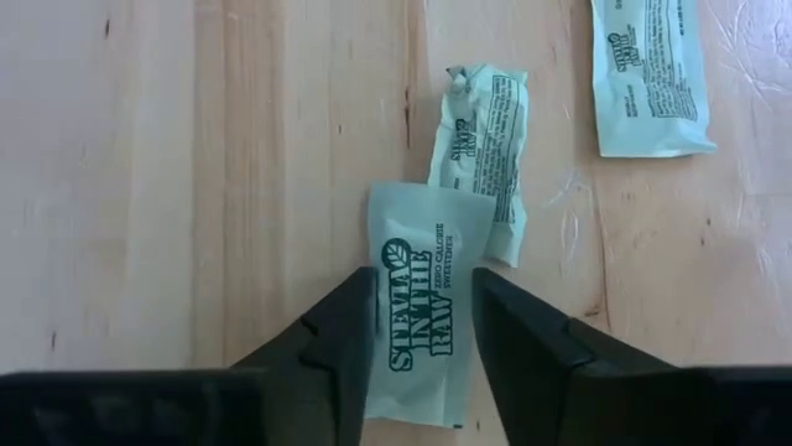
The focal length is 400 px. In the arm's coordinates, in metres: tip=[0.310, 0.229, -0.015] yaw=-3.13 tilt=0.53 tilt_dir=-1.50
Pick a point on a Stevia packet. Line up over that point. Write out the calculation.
Stevia packet: at (422, 304)
Where the gripper would land: (432, 290)
Gap right in the picture ≈ -0.003 m
Gap up in the picture ≈ -0.003 m
Picture right, in the arm's axes = (cos(yaw), sin(yaw)) = (cos(-3.13), sin(-3.13)) = (-1.000, -0.012)
Picture up, in the arm's axes = (-sin(yaw), cos(yaw)) = (0.012, -1.000)
Move = gap right × picture right + gap up × picture up = -0.003 × (-1.000, -0.012) + (-0.003) × (0.012, -1.000) = (0.003, 0.003) m
Goal = tip + move = (0.310, 0.229) + (0.003, 0.003) = (0.313, 0.232) m
Length of the move = √(0.003² + 0.003²) = 0.004 m
Lined up already (within 0.02 m)? 0.004 < 0.02, so yes
